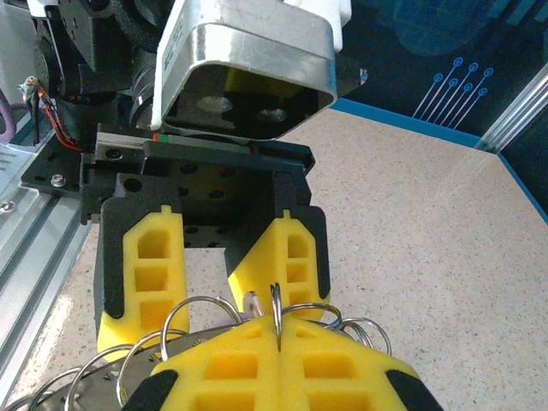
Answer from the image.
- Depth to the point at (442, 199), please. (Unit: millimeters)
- Approx. 552 millimeters.
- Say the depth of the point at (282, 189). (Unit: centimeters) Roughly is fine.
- Approx. 14 centimeters.
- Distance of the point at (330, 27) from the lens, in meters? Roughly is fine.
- Approx. 0.09 meters.
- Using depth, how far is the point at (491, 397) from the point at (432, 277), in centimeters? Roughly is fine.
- Approx. 14 centimeters.
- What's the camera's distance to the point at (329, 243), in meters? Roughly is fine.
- Approx. 0.41 meters.
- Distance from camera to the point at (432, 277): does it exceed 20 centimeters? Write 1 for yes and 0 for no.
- 1
